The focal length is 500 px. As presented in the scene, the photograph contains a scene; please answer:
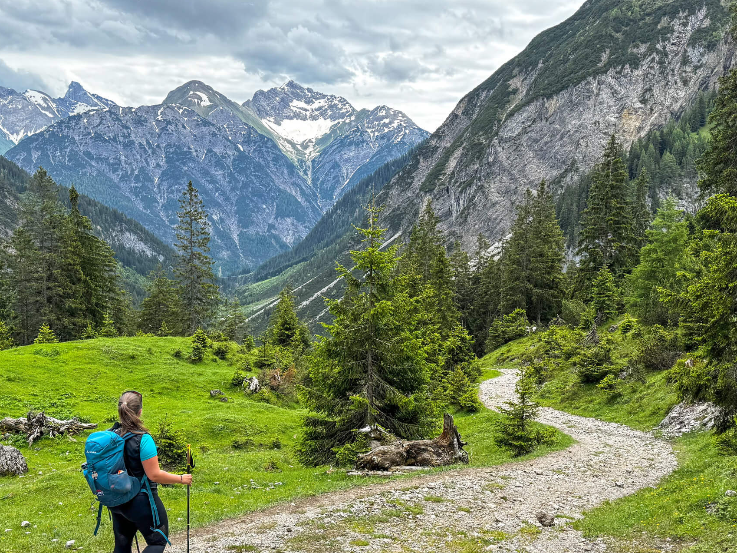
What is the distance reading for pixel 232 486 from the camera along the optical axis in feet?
56.2

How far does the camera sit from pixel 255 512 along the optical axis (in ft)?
44.0

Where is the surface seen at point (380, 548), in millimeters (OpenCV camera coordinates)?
(272, 6056, 10682)

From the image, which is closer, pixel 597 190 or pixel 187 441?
pixel 187 441

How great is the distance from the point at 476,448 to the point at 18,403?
83.8 ft

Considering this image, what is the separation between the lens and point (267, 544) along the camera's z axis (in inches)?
420

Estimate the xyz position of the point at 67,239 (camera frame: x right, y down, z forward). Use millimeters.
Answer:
(-31748, -3697, 53373)

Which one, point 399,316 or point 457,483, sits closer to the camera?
point 457,483

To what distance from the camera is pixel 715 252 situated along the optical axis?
1690cm

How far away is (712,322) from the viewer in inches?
674

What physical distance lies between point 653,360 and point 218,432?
1125 inches

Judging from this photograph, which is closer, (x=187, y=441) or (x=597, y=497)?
(x=597, y=497)

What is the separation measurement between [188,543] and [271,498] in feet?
22.7

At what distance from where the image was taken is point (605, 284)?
164 feet

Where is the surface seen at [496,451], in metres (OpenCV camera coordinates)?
(6.00, 8.21, 22.78)

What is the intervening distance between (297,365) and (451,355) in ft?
53.0

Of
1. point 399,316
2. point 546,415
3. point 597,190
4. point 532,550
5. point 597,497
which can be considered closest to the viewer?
point 532,550

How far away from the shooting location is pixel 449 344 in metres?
42.9

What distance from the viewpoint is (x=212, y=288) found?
64277 mm

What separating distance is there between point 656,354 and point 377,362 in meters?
23.1

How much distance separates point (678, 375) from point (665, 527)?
9581 millimetres

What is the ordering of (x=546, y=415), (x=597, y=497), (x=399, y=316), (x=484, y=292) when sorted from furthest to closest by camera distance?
(x=484, y=292)
(x=546, y=415)
(x=399, y=316)
(x=597, y=497)

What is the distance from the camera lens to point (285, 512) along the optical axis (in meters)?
13.1
